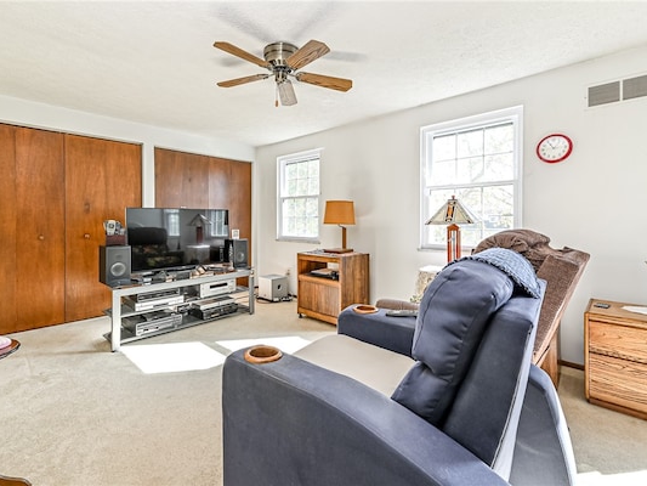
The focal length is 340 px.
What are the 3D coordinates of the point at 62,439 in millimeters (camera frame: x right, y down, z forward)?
(-1374, 1030, 1711)

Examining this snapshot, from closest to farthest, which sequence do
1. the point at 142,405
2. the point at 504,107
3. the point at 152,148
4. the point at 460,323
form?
1. the point at 460,323
2. the point at 142,405
3. the point at 504,107
4. the point at 152,148

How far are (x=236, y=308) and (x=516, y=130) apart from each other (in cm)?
342

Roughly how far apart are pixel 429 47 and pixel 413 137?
1297 millimetres

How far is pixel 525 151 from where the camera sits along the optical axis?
2967mm

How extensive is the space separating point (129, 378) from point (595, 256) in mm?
3578

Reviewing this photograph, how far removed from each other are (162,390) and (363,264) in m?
2.41

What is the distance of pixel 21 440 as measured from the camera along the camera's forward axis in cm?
169

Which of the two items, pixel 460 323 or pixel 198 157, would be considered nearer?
pixel 460 323

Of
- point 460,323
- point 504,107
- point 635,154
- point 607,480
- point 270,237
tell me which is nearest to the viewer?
point 460,323

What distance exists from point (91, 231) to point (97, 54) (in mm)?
2119

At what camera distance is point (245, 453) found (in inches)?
44.8

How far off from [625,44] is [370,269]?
108 inches

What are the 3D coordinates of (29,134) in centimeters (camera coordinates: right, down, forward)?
(-300, -111, 330)

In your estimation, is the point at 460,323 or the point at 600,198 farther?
the point at 600,198

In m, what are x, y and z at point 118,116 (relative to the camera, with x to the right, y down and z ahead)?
(-2.34, -1.44, 3.73)

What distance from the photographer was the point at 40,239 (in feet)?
11.2

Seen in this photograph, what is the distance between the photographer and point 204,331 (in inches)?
135

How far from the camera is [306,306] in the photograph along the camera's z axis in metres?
3.92

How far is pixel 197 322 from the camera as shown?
361 cm

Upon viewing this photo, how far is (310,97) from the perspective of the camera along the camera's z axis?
3274 mm

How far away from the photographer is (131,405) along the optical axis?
2.06m

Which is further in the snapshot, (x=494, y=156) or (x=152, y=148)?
(x=152, y=148)
